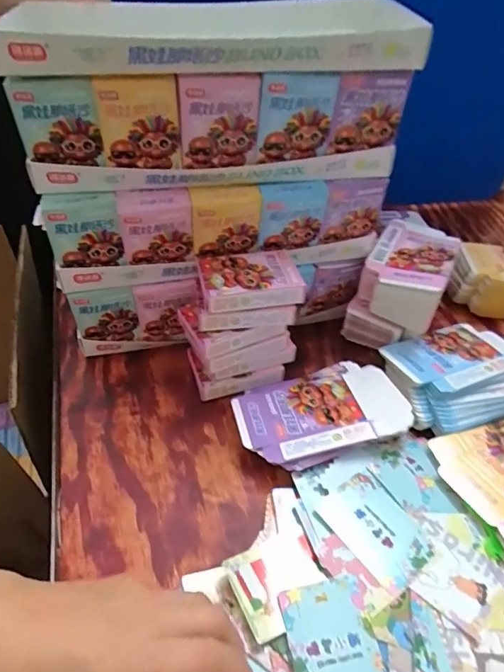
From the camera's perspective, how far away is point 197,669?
24.9 centimetres

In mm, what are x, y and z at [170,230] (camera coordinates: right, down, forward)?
(-77, -99, 432)

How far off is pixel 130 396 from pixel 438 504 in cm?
32.1

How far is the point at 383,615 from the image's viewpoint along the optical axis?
0.33 metres

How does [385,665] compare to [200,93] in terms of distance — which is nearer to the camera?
[385,665]

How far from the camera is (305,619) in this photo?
329mm

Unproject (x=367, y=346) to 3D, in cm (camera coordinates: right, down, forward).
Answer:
(13.9, 1.3, 55.8)

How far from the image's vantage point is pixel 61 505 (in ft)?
1.34

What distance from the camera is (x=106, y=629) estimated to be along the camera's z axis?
0.825ft

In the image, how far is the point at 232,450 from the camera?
45.3cm

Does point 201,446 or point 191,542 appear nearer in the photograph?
point 191,542

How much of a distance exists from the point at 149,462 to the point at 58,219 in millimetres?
242

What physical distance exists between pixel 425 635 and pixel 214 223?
37.3 centimetres

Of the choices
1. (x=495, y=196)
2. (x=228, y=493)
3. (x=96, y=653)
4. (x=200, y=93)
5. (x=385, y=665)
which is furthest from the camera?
(x=495, y=196)

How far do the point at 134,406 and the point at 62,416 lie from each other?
72 mm

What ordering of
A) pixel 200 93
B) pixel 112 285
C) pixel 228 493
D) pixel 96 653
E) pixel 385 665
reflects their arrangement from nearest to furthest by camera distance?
pixel 96 653
pixel 385 665
pixel 200 93
pixel 228 493
pixel 112 285

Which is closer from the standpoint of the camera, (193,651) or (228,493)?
(193,651)

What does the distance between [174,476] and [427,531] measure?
22.8 cm

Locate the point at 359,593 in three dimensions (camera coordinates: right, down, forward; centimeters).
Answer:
(8.1, 19.2, 34.2)

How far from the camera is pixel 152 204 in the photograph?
1.359 feet

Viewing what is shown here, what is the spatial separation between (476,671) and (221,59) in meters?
0.48

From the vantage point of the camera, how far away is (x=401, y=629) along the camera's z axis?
0.33 metres

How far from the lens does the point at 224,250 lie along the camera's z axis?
1.528 ft
